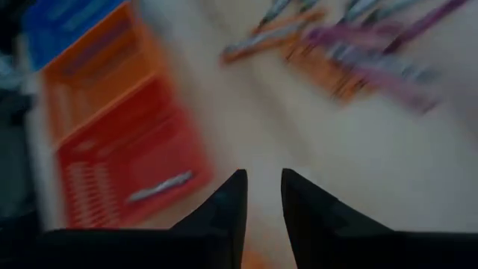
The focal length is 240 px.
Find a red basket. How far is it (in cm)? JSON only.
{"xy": [137, 148], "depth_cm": 29.0}
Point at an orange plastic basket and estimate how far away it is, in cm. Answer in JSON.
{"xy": [112, 60], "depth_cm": 32.2}
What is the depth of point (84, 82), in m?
0.333
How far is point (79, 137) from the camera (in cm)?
25.5
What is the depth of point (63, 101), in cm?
30.0
